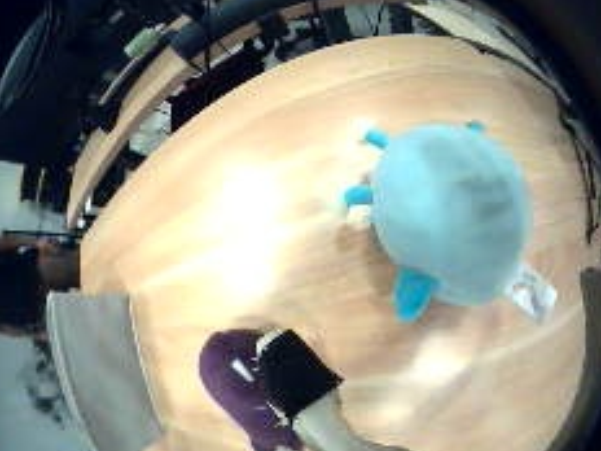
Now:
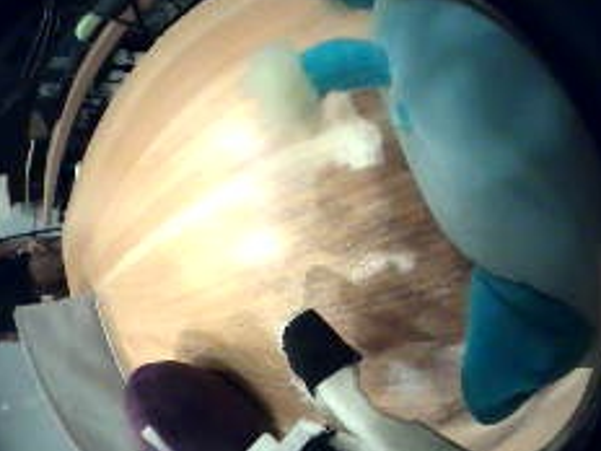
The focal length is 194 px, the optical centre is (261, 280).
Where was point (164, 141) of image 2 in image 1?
[239, 190]
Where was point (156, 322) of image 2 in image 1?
[210, 315]
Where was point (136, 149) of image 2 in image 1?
[208, 187]
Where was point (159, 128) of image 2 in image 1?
[234, 179]
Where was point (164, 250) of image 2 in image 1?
[232, 261]
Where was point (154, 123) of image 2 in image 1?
[228, 173]
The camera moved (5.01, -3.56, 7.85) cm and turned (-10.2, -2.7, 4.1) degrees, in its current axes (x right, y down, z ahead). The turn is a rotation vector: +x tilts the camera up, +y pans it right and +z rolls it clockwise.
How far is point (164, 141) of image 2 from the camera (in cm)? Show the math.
Match in image 1: (239, 190)
Lens distortion: too large to triangulate
Depth ≈ 12.2 cm
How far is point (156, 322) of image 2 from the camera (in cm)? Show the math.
Match in image 1: (210, 315)
Lens distortion: too large to triangulate
Depth ≈ 17.4 cm
